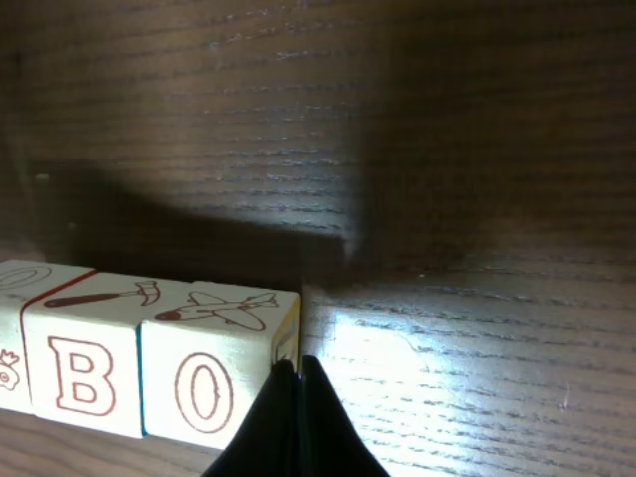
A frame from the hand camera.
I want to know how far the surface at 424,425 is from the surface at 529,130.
8 cm.
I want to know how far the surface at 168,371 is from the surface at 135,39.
8 cm.
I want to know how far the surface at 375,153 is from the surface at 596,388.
7 cm.
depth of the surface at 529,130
9 cm.
